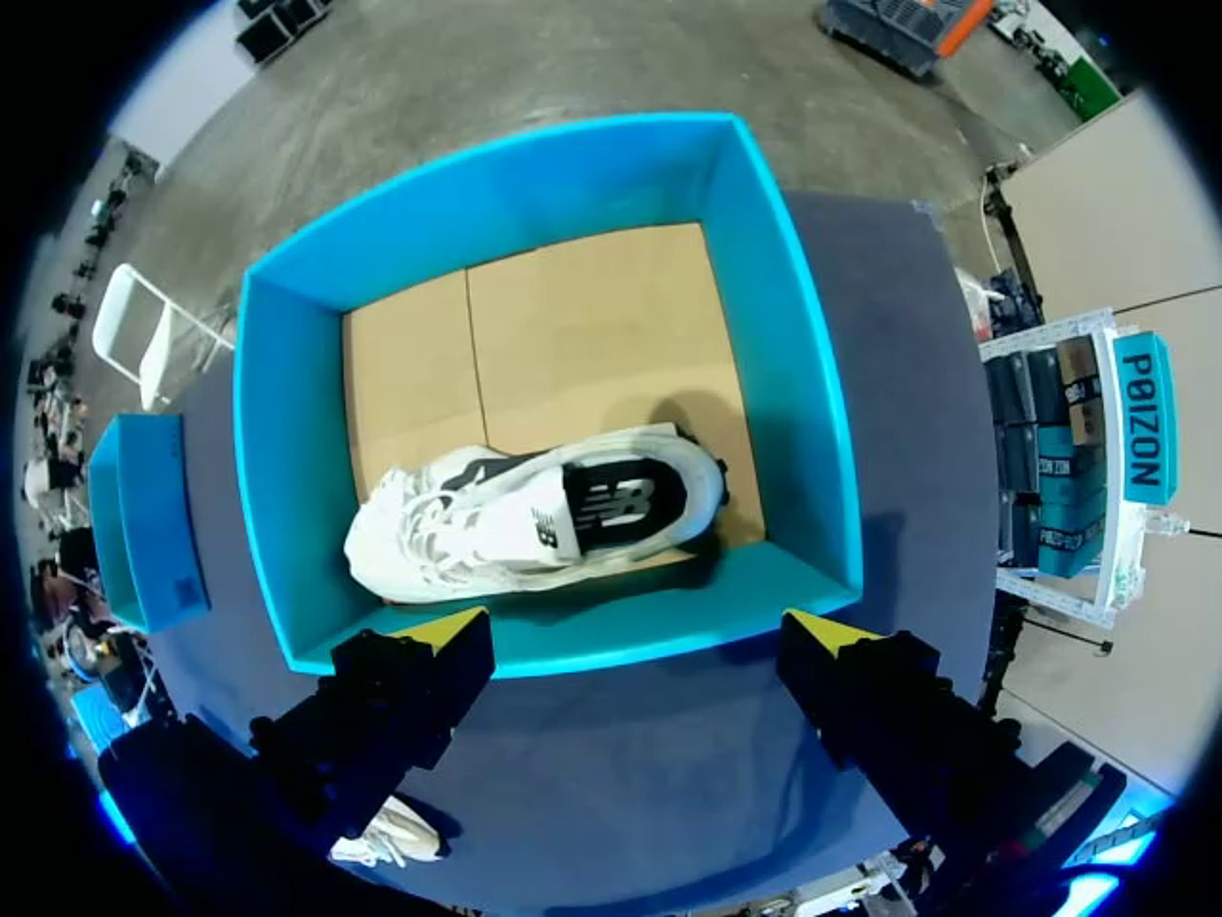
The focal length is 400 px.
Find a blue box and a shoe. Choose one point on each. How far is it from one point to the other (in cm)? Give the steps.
Blue box: at (524, 191), depth ~ 22.3 cm
Shoe: at (478, 524), depth ~ 22.9 cm
Difference across the image ~ 22.7 cm
Depth difference = 22.9 - 22.3 = 0.6 cm
Total distance = sqrt(difference across the image**2 + depth difference**2) = sqrt(22.7**2 + 0.6**2) = 22.7 cm
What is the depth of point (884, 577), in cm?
33.0
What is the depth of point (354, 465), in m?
0.307
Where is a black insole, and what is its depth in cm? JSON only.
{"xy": [621, 501], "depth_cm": 27.2}
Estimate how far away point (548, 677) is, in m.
0.321
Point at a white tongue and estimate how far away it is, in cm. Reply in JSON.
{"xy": [524, 530], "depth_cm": 22.2}
